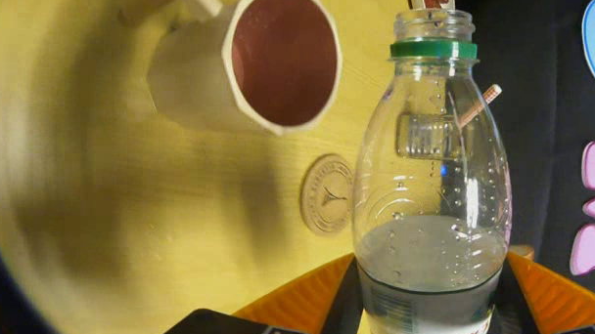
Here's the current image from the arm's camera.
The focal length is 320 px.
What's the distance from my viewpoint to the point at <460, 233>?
It's roughly 9.0 cm from the lens.
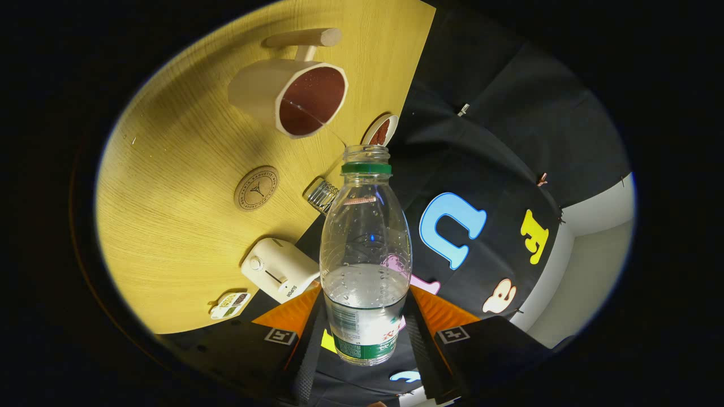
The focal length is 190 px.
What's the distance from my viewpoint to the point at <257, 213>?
It's roughly 29.5 cm from the lens.
